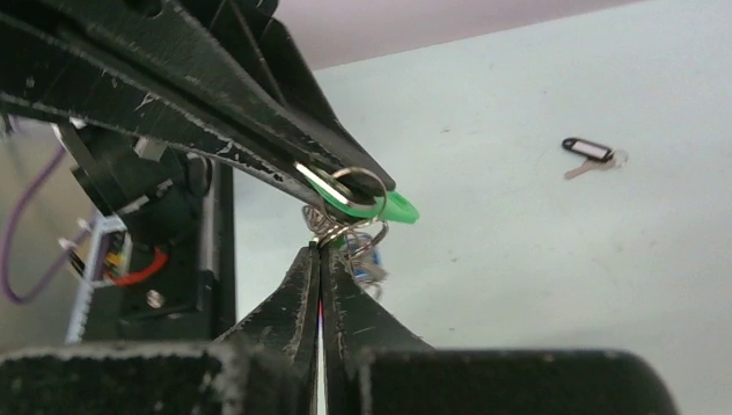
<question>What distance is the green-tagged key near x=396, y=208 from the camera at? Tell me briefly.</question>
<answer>Maybe 149 mm.</answer>
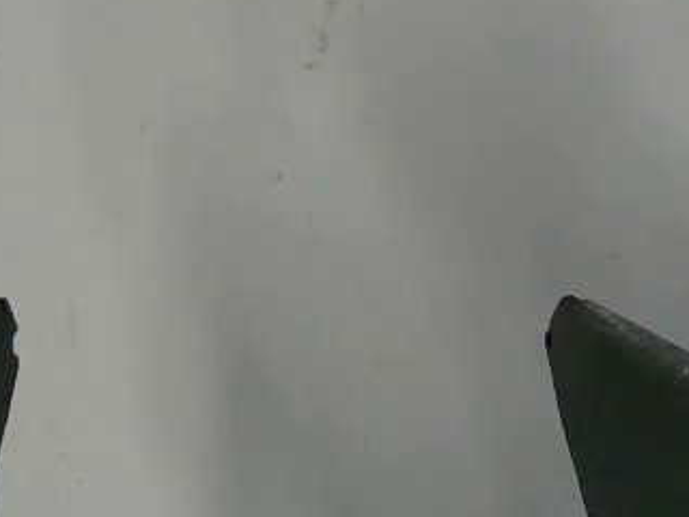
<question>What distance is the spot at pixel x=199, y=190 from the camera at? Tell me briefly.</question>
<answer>Maybe 274 mm.</answer>
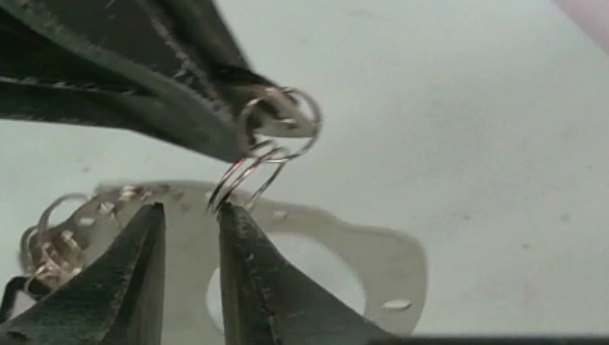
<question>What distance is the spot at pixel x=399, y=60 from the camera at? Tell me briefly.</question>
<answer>Maybe 571 mm.</answer>
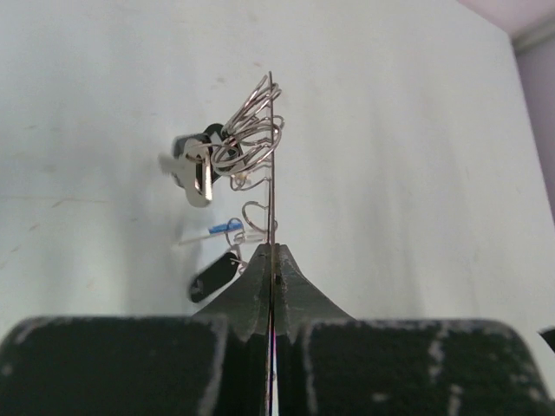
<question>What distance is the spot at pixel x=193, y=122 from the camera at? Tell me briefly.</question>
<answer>Maybe 299 mm.</answer>
